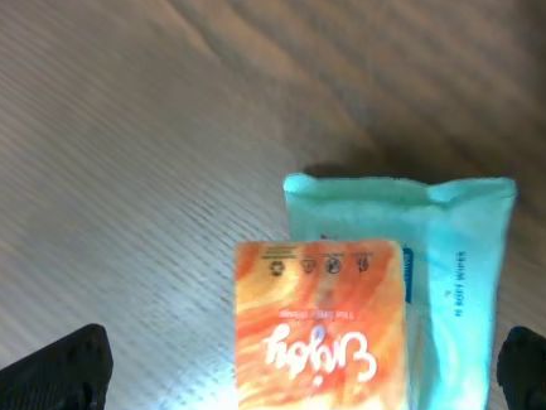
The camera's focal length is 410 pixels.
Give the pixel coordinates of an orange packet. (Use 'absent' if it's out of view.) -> 319,332
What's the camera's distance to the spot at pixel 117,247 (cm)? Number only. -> 19.5
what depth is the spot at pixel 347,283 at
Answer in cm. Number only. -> 11.6
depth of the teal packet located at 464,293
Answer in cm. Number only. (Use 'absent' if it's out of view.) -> 13.2
